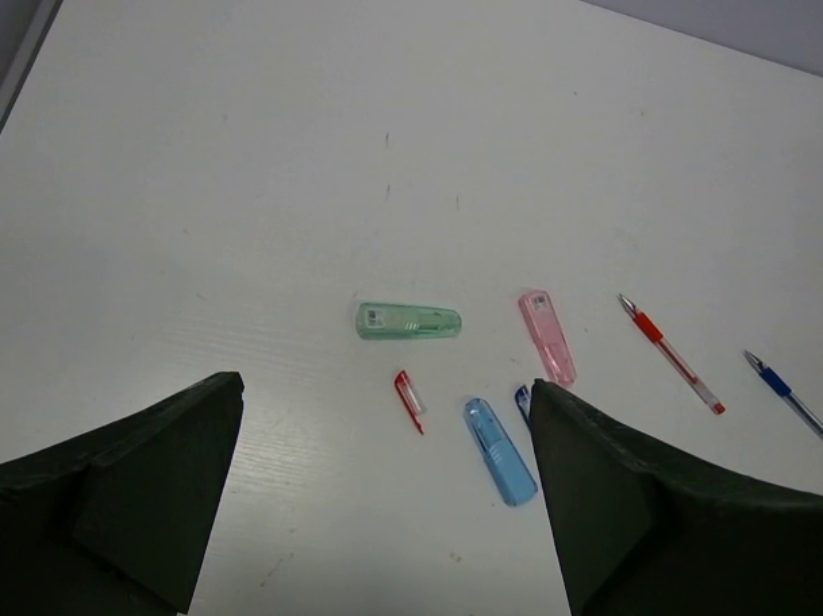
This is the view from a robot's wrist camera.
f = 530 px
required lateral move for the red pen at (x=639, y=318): right
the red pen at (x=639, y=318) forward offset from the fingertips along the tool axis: 23 centimeters
